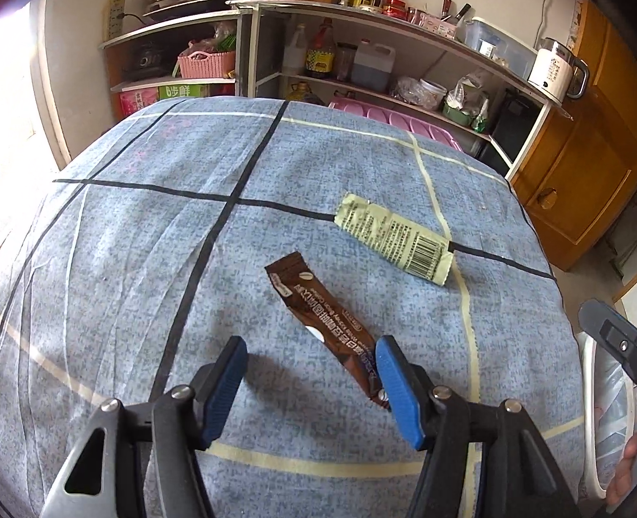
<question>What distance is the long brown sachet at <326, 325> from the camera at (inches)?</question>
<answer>4.9 inches or so.</answer>
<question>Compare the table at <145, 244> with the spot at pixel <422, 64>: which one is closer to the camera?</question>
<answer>That would be the table at <145, 244>.</answer>
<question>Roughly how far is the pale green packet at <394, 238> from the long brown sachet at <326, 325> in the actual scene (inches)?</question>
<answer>Approximately 2.8 inches.</answer>
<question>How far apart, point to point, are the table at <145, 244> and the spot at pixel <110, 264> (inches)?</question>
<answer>Approximately 1.1 inches.</answer>
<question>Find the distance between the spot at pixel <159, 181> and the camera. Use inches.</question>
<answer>The spot at pixel <159, 181> sits about 7.1 inches away.</answer>
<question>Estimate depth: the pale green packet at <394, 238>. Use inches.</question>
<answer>6.2 inches from the camera.</answer>
